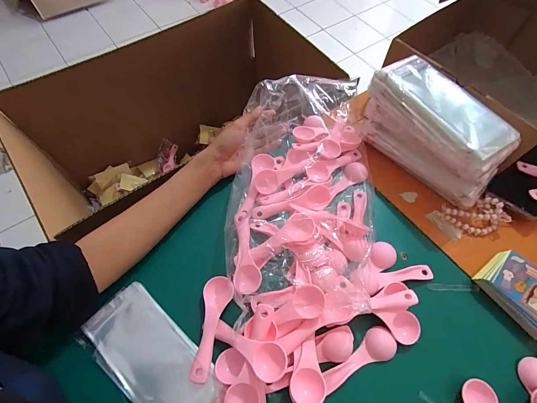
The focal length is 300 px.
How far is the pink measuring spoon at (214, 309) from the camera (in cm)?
34.7
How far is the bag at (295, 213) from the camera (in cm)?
42.0
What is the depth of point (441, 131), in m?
0.39
